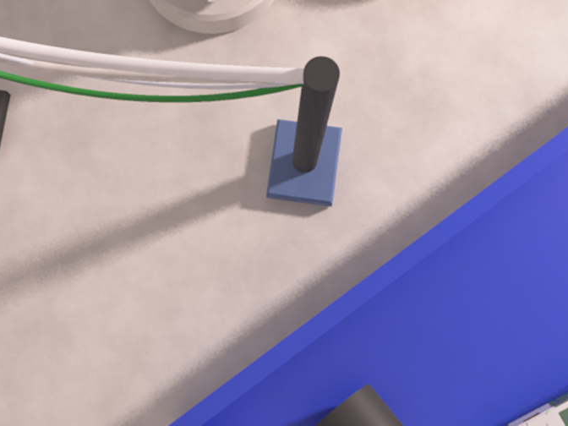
Pixel [346, 383] appears at a camera distance of 65.3 cm.
The distance between the lens and pixel [198, 230] is 67.4 cm.
The direct distance between pixel [483, 395] and pixel [458, 17] works out to 32.3 cm.
The actual distance between pixel [198, 230] and pixel [209, 28] is close to 17.4 cm.
The z-distance from the camera to pixel [483, 395] is 65.3 cm.
